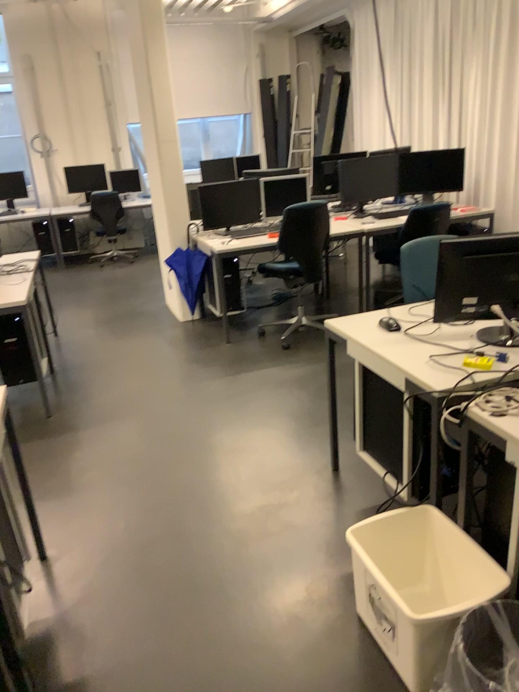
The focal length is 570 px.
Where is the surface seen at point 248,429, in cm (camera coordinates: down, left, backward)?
(49, 5, -308)

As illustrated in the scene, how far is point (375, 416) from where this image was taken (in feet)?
7.40

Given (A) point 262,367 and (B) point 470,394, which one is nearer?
(B) point 470,394

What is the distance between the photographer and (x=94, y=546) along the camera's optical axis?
7.49 feet

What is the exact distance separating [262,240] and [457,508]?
2.81 metres

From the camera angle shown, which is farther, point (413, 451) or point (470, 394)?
point (413, 451)

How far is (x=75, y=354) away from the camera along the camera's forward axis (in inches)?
171

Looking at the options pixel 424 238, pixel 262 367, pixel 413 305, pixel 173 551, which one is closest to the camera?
pixel 173 551

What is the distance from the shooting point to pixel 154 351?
14.1ft

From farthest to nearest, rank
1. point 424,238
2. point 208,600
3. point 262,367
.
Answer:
point 262,367 > point 424,238 > point 208,600

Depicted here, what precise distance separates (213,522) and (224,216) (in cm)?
302

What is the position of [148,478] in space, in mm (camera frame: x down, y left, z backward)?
(661, 518, -2705)

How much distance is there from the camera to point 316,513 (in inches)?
93.5

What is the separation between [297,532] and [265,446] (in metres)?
0.69

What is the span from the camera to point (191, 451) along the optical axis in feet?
9.54

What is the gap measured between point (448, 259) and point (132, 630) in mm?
1621

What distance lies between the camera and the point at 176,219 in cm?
492

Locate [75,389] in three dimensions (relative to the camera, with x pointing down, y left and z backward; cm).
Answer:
(33, 120, -376)

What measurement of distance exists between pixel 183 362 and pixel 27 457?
1330mm

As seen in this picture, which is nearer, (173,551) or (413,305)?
(173,551)

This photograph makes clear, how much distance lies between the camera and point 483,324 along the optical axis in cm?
206

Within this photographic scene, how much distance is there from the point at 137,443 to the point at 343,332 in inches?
54.2

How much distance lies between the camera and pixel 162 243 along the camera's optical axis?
495cm
